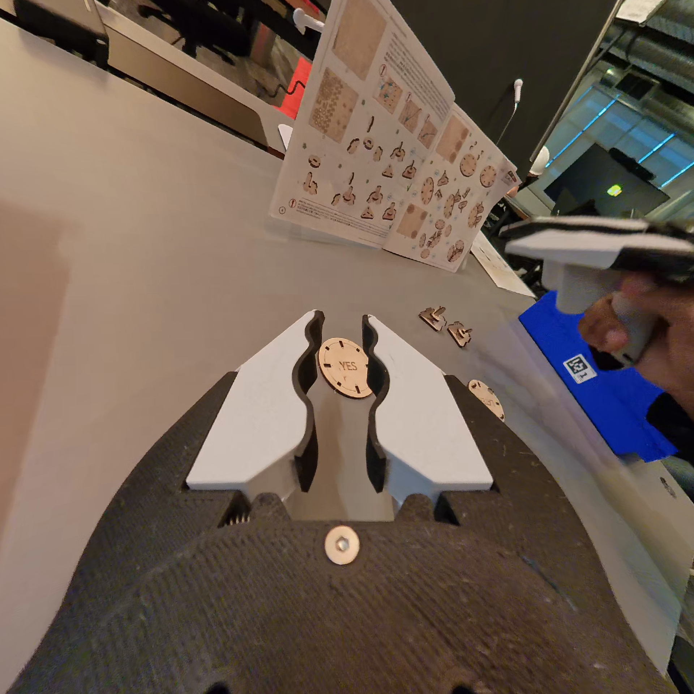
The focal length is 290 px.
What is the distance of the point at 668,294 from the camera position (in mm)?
199

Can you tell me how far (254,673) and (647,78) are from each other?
802.1 centimetres

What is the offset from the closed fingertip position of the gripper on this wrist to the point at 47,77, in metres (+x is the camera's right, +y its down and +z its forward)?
(-0.230, -0.193, 0.071)

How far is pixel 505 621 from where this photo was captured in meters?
0.042

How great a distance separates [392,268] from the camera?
1.235 feet

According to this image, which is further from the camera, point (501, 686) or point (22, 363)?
point (22, 363)

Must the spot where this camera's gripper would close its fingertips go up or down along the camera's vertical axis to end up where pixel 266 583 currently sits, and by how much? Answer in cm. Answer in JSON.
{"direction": "down", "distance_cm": 5.1}

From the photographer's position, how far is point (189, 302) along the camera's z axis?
0.182 metres

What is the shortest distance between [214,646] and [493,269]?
762 millimetres

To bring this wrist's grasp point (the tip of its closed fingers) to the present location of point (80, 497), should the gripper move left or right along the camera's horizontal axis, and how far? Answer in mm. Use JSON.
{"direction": "left", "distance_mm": 100}

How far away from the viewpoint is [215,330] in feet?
0.595

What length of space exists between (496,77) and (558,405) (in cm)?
43.8

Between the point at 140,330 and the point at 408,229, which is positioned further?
the point at 408,229

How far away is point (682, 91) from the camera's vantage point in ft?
14.087

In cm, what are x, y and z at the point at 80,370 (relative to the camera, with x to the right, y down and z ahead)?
(-12.0, 1.0, 13.1)

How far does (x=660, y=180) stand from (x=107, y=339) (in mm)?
7738

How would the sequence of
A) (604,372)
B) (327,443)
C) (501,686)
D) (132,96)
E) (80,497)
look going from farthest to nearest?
1. (604,372)
2. (132,96)
3. (327,443)
4. (80,497)
5. (501,686)

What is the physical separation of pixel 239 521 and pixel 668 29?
6.378m

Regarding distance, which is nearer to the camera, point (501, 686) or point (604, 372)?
point (501, 686)

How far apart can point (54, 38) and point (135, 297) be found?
28.8 cm

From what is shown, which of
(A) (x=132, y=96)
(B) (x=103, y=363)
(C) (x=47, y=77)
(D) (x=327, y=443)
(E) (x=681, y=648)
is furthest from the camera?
(E) (x=681, y=648)

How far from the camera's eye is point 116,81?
27.2 cm

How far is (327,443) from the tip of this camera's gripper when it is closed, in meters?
0.080

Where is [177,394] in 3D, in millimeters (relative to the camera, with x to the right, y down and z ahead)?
(-86, 24, 148)

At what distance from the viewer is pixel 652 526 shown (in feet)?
1.210

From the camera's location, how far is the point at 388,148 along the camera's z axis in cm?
29.3

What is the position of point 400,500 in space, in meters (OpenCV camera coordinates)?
(0.014, 0.040, 0.075)
